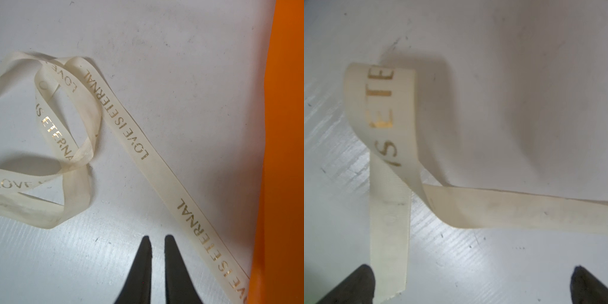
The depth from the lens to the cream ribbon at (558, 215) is 14.6 centimetres.
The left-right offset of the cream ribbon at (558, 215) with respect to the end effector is 6.5 centimetres right.
